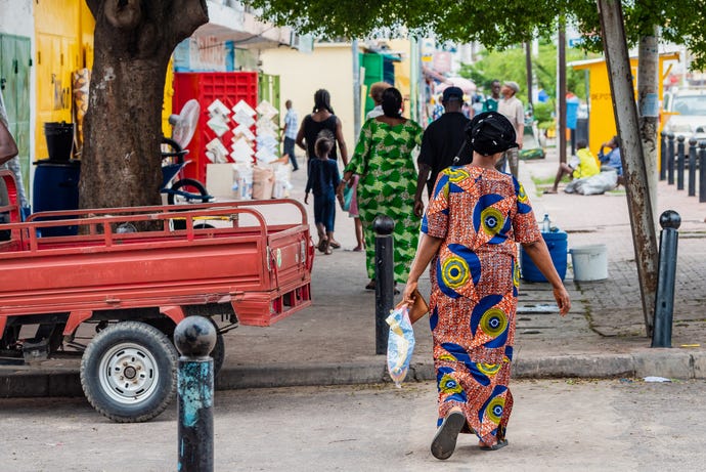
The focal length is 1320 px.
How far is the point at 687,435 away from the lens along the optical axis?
6707 millimetres

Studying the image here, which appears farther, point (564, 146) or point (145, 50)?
point (564, 146)

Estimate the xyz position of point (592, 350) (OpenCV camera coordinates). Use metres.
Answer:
(1.60, 0.76, 8.78)

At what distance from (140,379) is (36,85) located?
29.4 ft

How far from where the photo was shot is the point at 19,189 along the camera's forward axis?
9.45m

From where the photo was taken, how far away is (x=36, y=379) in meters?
8.51

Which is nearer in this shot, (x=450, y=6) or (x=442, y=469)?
(x=442, y=469)

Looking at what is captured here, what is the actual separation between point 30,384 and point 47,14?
28.2 ft

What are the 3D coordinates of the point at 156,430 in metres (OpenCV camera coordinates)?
(-1.08, 1.06, 7.19)

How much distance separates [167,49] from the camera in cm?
1043

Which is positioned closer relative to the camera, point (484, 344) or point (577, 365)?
point (484, 344)

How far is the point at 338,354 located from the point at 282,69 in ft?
118

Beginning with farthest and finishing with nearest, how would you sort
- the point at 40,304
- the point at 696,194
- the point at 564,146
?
the point at 564,146, the point at 696,194, the point at 40,304

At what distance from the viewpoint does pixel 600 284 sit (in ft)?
40.7

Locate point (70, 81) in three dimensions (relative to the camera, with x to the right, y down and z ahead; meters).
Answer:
(-3.71, -2.03, 17.25)

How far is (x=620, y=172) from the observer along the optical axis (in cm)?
2550

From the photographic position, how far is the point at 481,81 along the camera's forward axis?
71750mm

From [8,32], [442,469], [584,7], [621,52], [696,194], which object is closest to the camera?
[442,469]

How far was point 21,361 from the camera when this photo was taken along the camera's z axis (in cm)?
766

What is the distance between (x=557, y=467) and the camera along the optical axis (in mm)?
6113

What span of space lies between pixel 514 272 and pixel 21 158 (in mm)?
9705

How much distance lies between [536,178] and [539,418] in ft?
75.5

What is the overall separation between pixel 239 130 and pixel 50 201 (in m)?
13.1
